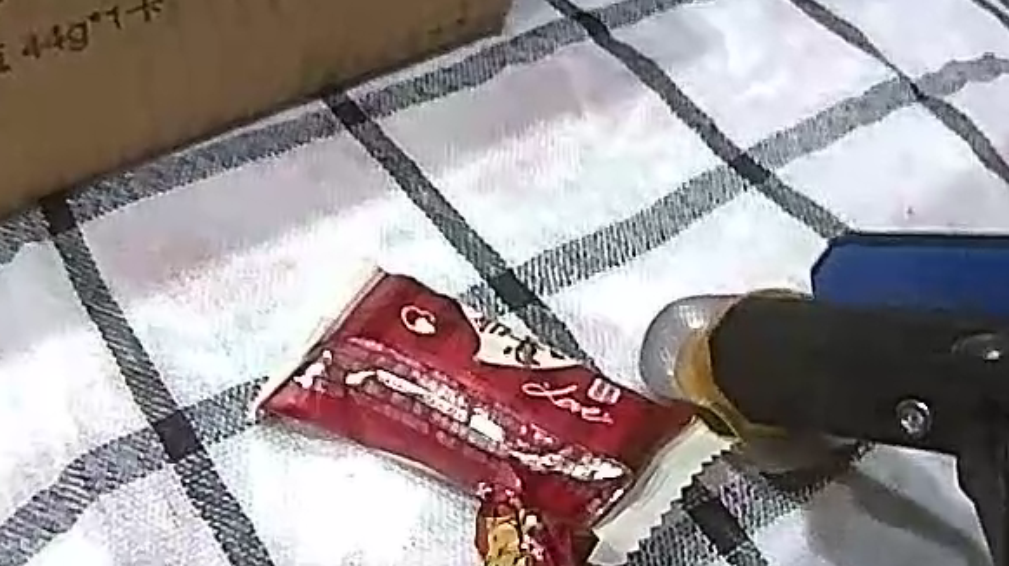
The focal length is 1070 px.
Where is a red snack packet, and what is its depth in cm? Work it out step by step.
Pixel: (487, 408)
Opposite edges: (321, 336), (669, 502)
Apparent size = sqrt((669 - 321)**2 + (502 - 336)**2) = 386 px
Actual size ~ 5.4 cm
Distance = focal length * actual size / apparent size = 1070 * 5.4 / 386 = 15.0 cm
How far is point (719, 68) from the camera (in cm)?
22.0
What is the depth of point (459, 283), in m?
0.179
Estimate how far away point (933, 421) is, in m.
0.116
